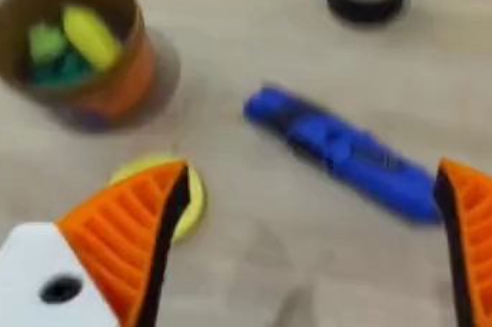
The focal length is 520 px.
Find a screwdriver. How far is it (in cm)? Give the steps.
Location: (345, 153)
Edge pixels: (333, 176), (363, 130)
Apparent size = √((363 − 333)² + (176 − 130)²) = 55 px
Real size ≈ 5.0 cm
Distance from the camera = focal length × real size ÷ apparent size = 520 × 5.0 ÷ 55 = 47.3 cm
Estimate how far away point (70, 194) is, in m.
0.488
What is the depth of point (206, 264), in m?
0.455
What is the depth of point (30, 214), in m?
0.480
